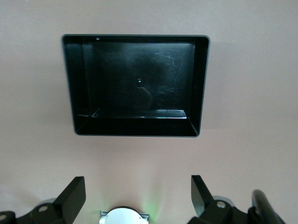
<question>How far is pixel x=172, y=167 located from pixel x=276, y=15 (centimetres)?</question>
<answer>The distance is about 52.1 cm.</answer>
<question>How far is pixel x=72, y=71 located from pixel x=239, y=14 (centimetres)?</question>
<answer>The distance is about 44.0 cm.</answer>
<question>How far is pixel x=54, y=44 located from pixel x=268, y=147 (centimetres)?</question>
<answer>The distance is about 71.6 cm.</answer>
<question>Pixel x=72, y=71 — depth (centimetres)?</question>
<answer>Its depth is about 43.7 cm.</answer>
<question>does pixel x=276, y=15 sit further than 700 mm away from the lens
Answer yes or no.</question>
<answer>no</answer>
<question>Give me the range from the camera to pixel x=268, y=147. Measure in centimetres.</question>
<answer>Its depth is about 57.8 cm.</answer>
